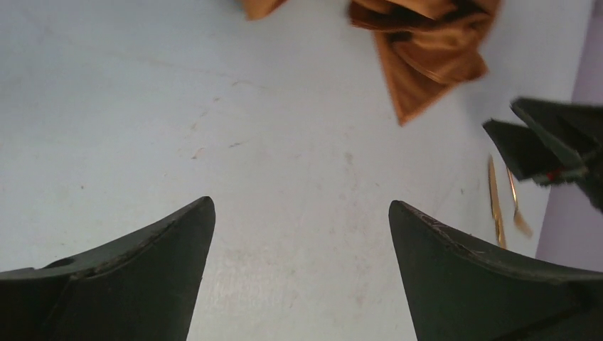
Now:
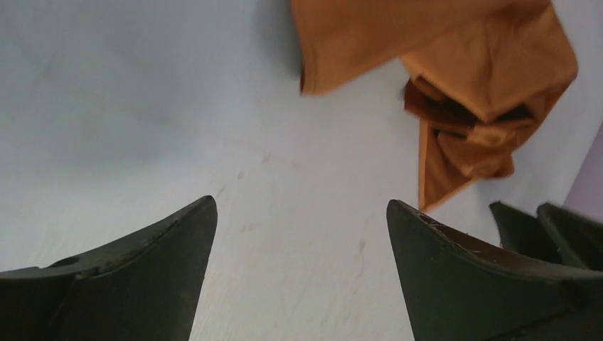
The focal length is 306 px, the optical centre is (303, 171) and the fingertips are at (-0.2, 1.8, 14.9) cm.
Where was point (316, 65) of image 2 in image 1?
out of view
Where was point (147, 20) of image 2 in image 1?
out of view
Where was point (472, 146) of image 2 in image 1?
[433, 52]
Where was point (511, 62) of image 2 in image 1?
out of view
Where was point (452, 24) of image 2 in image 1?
out of view
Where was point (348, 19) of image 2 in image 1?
out of view
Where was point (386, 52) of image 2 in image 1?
out of view
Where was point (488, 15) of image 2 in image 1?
out of view
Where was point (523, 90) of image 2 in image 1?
out of view
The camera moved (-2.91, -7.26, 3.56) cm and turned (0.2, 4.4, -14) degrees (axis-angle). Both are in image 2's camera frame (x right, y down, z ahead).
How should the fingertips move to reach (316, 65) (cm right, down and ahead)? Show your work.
In image 1: out of view, so can't triangulate
Depth by eye ≈ 17.1 cm
Right of the camera = (x - centre x) · depth / focal length = (316 - 303) · 17.1 / 306 = 0.7 cm
Down from the camera = (y - centre y) · depth / focal length = (65 - 171) · 17.1 / 306 = -5.9 cm
From the fingertips = (right, down, depth) - fingertips = (0.7, -5.9, 17.1) - (-0.2, 1.8, 14.9) = (0.9, -7.7, 2.2) cm
Between the fingers? no
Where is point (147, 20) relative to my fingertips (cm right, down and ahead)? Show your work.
In image 1: out of view, so can't triangulate
Depth by eye ≈ 13.9 cm
Right of the camera = (x - centre x) · depth / focal length = (147 - 303) · 13.9 / 306 = -7.1 cm
Down from the camera = (y - centre y) · depth / focal length = (20 - 171) · 13.9 / 306 = -6.9 cm
From the fingertips = (right, down, depth) - fingertips = (-7.1, -6.9, 13.9) - (-0.2, 1.8, 14.9) = (-6.9, -8.7, -1.0) cm
Between the fingers? no
